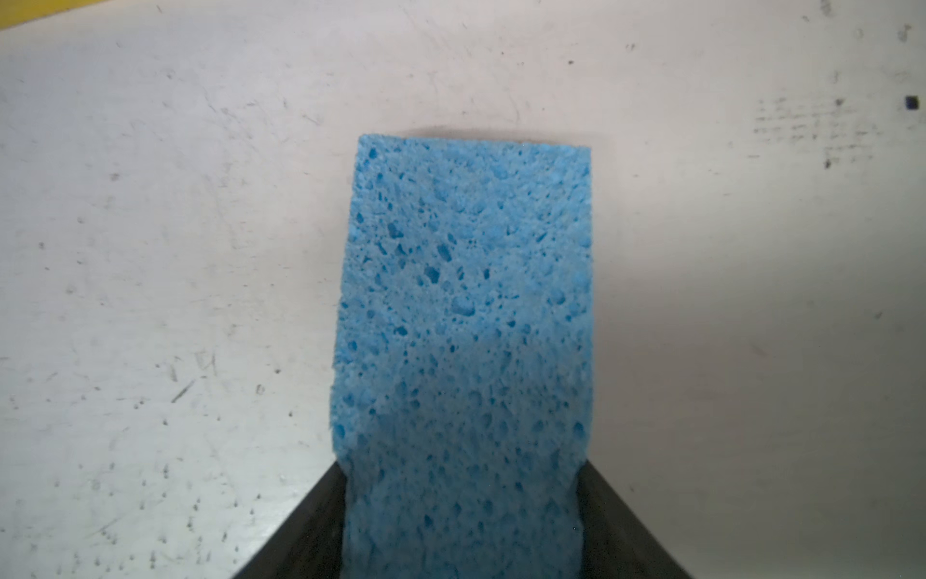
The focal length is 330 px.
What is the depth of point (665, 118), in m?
0.133
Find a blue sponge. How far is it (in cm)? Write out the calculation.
Pixel: (463, 326)
Edge pixels: (334, 355), (592, 369)
Apparent size = sqrt((592 - 334)^2 + (369 - 355)^2) = 258 px
True size ≈ 7.2 cm
Depth = focal length * true size / apparent size = 330 * 7.2 / 258 = 9.2 cm
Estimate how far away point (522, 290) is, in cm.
9.5
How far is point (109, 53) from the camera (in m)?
0.152
